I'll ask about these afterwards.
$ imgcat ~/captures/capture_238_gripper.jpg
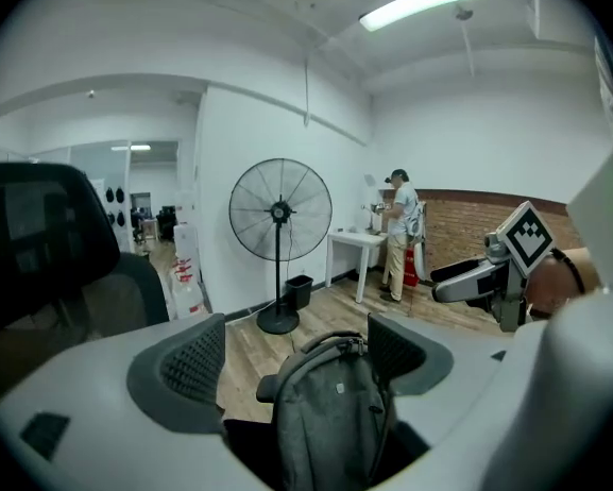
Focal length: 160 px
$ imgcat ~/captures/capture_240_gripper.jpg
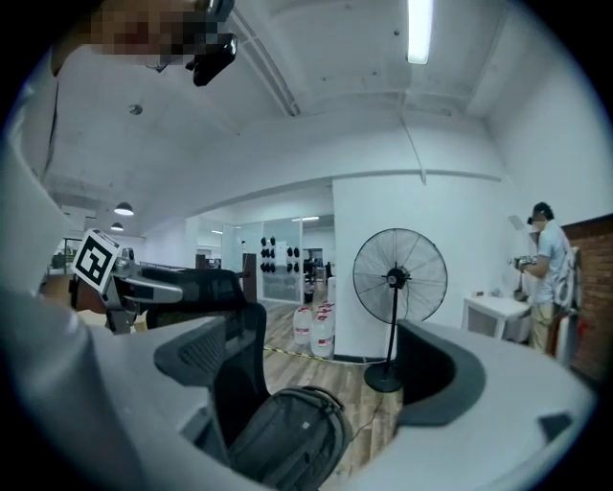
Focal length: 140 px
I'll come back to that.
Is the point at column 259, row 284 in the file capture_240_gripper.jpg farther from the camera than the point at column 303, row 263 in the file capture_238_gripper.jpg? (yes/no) yes
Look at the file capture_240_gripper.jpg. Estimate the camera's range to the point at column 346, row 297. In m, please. roughly 1.47 metres
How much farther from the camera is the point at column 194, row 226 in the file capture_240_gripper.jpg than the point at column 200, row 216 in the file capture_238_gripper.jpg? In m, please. 2.13 metres
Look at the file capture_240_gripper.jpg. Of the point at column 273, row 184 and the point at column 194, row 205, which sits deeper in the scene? the point at column 194, row 205
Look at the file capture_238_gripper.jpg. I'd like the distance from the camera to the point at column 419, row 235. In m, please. roughly 1.58 metres
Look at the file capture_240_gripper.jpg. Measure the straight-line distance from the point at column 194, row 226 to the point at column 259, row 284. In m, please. roughly 2.44 metres
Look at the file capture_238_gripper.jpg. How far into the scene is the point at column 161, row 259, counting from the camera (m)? roughly 2.74 metres
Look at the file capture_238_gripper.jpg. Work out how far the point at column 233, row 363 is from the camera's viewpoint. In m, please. roughly 0.96 metres
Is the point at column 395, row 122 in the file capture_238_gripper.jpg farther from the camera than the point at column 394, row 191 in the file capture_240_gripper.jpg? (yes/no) yes
